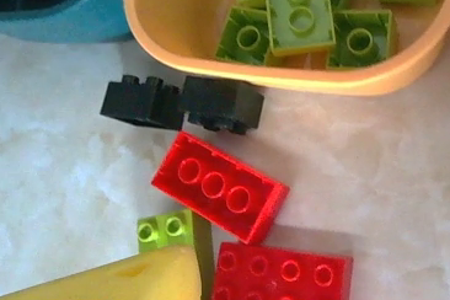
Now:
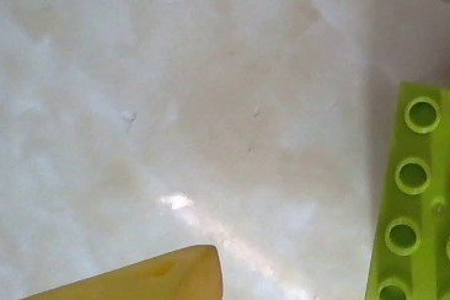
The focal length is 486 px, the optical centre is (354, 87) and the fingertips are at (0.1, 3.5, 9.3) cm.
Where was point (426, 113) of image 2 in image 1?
[147, 231]
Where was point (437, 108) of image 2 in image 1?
[151, 227]
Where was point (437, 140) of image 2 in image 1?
[158, 241]
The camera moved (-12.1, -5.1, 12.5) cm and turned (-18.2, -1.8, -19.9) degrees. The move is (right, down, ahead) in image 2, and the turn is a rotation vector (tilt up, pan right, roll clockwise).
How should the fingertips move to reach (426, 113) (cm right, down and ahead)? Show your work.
In image 1: (147, 231)
Lens distortion: small
With the camera's turn undone = (147, 231) rotated by (18.2, 1.8, 19.9) degrees = (159, 2)
Disparity in x = 159 − 426 = -267 px
Pixels from centre = 159 − 354 = -195 px
Depth = (focal length × move right − pixels from centre × move ahead) ÷ disparity = (486 × (-12.1) − (-195) × 12.5) ÷ (-267) = (-5880.6 − (-2437.5)) ÷ (-267) = -3443.1 ÷ (-267) = 12.9 cm
Right of the camera = (x − centre x) × depth ÷ focal length = (426 − 354) × 12.9 ÷ 486 = 1.9 cm
Down from the camera = (y − centre y) × depth ÷ focal length = (113 − 87) × 12.9 ÷ 486 = 0.7 cm
From the fingertips = (right, down, depth) − fingertips = (1.9, 0.7, 12.9) − (0.1, 3.5, 9.3) = (1.8, -2.8, 3.6) cm
Between the fingers? no
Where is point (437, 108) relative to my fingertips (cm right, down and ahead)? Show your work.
In image 1: (151, 227)
Lens distortion: small
With the camera's turn undone = (151, 227) rotated by (18.2, 1.8, 19.9) degrees = (164, -1)
Disparity in x = 164 − 437 = -273 px
Pixels from centre = 164 − 354 = -190 px
Depth = (focal length × move right − pixels from centre × move ahead) ÷ disparity = (486 × (-12.1) − (-190) × 12.5) ÷ (-273) = (-5880.6 − (-2375)) ÷ (-273) = -3505.6 ÷ (-273) = 12.8 cm
Right of the camera = (x − centre x) × depth ÷ focal length = (437 − 354) × 12.8 ÷ 486 = 2.2 cm
Down from the camera = (y − centre y) × depth ÷ focal length = (108 − 87) × 12.8 ÷ 486 = 0.6 cm
From the fingertips = (right, down, depth) − fingertips = (2.2, 0.6, 12.8) − (0.1, 3.5, 9.3) = (2.1, -2.9, 3.5) cm
Between the fingers? no
